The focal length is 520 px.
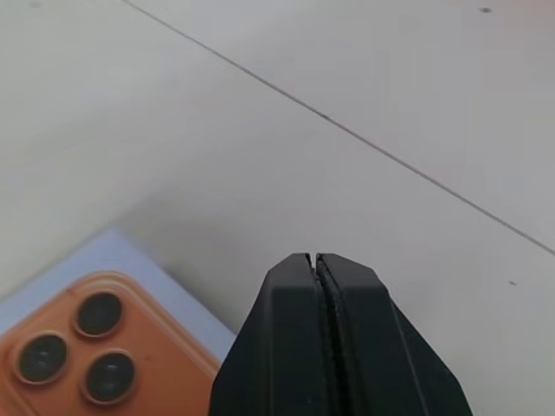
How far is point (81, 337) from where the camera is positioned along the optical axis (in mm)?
149

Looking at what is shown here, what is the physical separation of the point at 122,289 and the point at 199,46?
176 mm

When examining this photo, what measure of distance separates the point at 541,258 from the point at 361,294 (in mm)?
166

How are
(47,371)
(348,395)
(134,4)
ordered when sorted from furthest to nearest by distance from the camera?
(134,4), (47,371), (348,395)

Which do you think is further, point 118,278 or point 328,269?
point 118,278

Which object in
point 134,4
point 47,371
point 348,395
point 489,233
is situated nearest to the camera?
point 348,395

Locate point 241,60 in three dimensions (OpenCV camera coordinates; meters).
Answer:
(-0.020, -0.080, 0.284)

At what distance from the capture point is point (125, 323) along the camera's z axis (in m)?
0.155

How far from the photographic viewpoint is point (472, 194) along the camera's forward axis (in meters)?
0.230

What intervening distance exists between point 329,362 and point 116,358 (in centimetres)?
9.8

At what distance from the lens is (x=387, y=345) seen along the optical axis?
66 mm

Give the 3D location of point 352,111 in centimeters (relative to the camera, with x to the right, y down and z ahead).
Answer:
(3.8, -4.8, 26.1)

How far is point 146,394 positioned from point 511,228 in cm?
16.4

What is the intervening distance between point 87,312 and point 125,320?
1.1 cm

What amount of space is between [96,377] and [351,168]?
14.3 cm

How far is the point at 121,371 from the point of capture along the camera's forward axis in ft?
0.472

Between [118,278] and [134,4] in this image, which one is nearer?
[118,278]

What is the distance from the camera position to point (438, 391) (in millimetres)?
63

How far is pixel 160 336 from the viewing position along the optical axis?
15.3cm

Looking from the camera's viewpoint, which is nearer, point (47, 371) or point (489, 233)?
point (47, 371)

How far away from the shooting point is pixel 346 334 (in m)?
0.068

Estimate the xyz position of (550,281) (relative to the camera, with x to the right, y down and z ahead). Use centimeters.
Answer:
(10.8, 2.9, 20.2)

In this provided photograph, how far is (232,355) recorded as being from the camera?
2.68 inches
